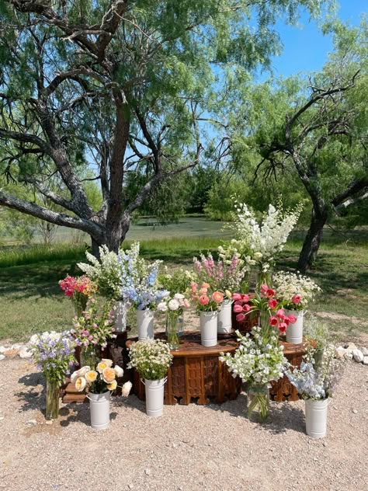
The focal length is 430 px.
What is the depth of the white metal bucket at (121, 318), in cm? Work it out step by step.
Opposite edges: (120, 301), (120, 332)
Actual size: about 28.6 cm
Apparent size = 332 - 301 = 31 px
Distance from the camera = focal length * actual size / apparent size = 430 * 28.6 / 31 = 396.7 cm
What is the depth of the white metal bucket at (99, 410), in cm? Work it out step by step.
Opposite edges: (99, 393), (102, 429)
Actual size: about 27.1 cm
Apparent size = sqrt((102 - 99)^2 + (429 - 393)^2) = 36 px
Distance from the camera = focal length * actual size / apparent size = 430 * 27.1 / 36 = 323.7 cm
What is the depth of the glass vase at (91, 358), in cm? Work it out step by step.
Opposite edges: (91, 345), (91, 369)
Actual size: about 20.1 cm
Apparent size = 369 - 345 = 24 px
Distance from the camera = focal length * actual size / apparent size = 430 * 20.1 / 24 = 360.1 cm
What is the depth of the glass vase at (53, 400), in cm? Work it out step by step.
Opposite edges: (53, 381), (51, 419)
Actual size: about 30.7 cm
Apparent size = sqrt((53 - 51)^2 + (419 - 381)^2) = 38 px
Distance from the camera = focal length * actual size / apparent size = 430 * 30.7 / 38 = 347.4 cm
